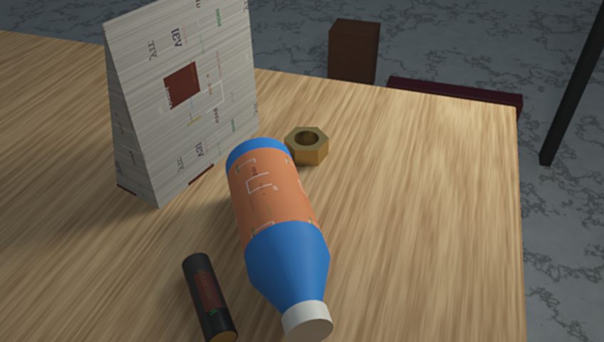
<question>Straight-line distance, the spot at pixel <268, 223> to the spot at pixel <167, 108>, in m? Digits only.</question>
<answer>0.134</answer>
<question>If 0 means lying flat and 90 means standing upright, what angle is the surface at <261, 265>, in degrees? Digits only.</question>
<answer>54</answer>
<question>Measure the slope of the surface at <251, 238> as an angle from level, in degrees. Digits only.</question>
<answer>50</answer>
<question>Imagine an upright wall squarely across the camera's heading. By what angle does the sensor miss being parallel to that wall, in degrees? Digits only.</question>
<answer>41</answer>
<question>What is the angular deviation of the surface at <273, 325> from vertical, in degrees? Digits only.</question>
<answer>90</answer>
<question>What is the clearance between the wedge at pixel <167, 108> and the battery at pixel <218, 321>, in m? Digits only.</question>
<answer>0.079</answer>
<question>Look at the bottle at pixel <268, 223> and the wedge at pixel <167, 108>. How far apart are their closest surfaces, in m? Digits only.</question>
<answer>0.040</answer>
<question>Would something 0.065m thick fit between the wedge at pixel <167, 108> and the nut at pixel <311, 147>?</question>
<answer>no</answer>
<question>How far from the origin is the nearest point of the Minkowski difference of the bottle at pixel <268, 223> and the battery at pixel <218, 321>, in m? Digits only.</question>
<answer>0.021</answer>
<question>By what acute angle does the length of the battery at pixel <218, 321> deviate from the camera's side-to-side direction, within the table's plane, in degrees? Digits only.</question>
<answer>65</answer>
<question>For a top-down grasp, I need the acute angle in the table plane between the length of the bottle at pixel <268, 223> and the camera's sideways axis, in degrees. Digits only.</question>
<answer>75</answer>
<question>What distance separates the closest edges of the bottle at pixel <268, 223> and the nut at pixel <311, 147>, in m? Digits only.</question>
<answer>0.024</answer>
